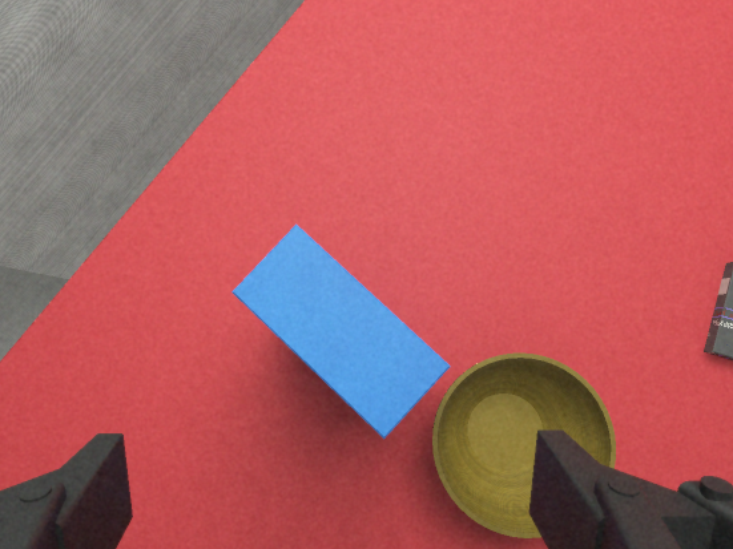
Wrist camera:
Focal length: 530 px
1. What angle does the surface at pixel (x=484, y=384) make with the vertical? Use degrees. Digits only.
41
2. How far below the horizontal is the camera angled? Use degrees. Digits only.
83
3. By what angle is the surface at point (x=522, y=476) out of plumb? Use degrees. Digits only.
46
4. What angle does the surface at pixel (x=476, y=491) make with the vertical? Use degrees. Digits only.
34
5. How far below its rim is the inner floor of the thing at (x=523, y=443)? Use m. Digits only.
0.043
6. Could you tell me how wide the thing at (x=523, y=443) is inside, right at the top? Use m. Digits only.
0.101
